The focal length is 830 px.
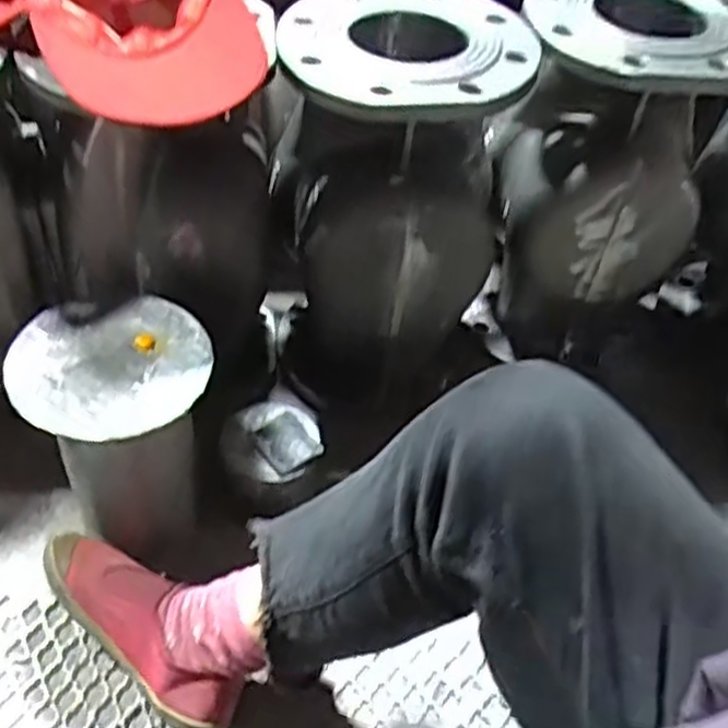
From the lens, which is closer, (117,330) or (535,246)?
(117,330)

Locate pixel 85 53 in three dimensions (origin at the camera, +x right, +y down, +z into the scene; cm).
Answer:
(-20.3, -22.6, 60.1)

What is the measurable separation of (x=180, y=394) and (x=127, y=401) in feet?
0.132

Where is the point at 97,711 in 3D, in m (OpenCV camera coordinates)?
(-0.217, 0.284, 0.647)

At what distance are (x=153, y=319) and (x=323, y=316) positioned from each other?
211 millimetres

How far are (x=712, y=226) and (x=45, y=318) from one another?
646 millimetres

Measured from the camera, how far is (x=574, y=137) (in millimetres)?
778

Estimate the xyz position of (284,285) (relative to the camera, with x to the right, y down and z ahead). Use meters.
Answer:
(-0.095, -0.092, 0.983)

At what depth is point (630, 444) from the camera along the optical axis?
422 millimetres

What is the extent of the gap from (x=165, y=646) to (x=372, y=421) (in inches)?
13.99

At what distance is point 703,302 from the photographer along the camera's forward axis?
0.965 metres

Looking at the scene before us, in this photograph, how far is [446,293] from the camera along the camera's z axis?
30.71 inches

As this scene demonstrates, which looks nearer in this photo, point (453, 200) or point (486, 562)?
point (486, 562)

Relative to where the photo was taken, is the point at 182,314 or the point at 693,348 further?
the point at 693,348

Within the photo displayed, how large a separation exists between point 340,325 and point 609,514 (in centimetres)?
46.0

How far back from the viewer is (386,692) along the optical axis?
0.683 meters

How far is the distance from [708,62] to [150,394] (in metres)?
0.498

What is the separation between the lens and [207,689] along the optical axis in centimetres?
60.5

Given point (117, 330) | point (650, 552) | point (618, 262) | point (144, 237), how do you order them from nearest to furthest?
point (650, 552) → point (117, 330) → point (144, 237) → point (618, 262)

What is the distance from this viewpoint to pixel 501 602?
16.14 inches

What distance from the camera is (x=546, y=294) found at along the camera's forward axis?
87.9 cm

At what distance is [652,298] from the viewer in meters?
0.987

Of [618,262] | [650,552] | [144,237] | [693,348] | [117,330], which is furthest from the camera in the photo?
[693,348]
